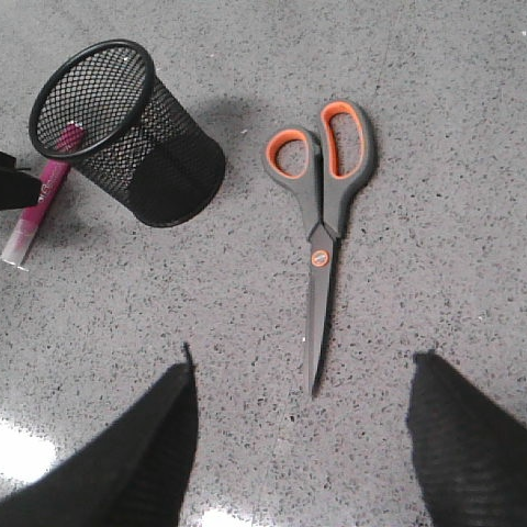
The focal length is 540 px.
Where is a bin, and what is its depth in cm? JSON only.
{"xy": [133, 131], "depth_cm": 31.2}
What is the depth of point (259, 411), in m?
0.305
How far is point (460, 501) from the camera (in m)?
0.086
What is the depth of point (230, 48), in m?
0.455
